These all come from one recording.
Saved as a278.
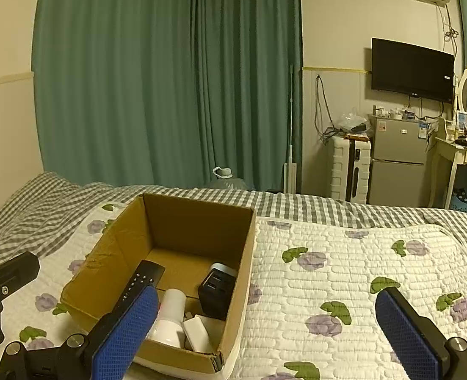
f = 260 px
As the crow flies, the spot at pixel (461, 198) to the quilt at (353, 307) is 1.87 metres.
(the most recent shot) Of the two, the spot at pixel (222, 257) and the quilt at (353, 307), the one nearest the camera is the quilt at (353, 307).
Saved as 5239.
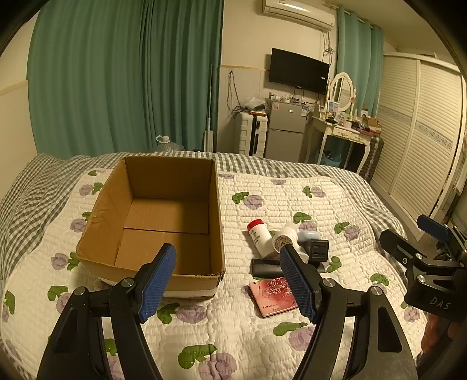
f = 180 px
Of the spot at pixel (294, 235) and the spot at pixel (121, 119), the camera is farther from the spot at pixel (121, 119).
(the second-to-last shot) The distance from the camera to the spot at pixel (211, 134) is 2.34 metres.
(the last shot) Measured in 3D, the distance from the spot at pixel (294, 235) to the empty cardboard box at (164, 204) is 0.26 metres.
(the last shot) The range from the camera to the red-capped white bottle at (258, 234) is 0.33 metres.
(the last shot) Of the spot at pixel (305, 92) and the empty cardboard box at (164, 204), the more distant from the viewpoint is the spot at pixel (305, 92).
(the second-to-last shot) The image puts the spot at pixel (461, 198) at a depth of 1.39 metres.
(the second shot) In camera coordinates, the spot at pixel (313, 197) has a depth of 0.43 metres.
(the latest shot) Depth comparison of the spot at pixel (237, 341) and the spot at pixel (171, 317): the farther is the spot at pixel (171, 317).
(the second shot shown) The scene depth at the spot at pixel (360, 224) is 0.34 metres.
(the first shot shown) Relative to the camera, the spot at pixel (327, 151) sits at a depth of 1.84 metres.
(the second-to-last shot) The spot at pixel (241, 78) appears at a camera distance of 2.09 metres.
